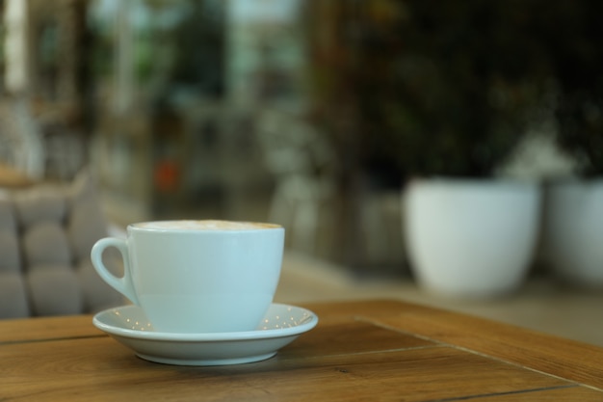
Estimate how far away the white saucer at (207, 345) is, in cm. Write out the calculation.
Endpoints: (92, 322), (319, 319)
Real span ≈ 14.1 cm
Span in pixels = sqrt((319 - 92)^2 + (322 - 319)^2) = 227 px
Focal length ≈ 1500 px
Distance from the camera = focal length * real span / span in pixels = 1500 * 14.1 / 227 = 93.2 cm
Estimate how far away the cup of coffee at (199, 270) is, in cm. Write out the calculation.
Endpoints: (90, 257), (283, 253)
Real span ≈ 12.1 cm
Span in pixels = sqrt((283 - 90)^2 + (257 - 253)^2) = 193 px
Distance from the camera = focal length * real span / span in pixels = 1500 * 12.1 / 193 = 94.0 cm
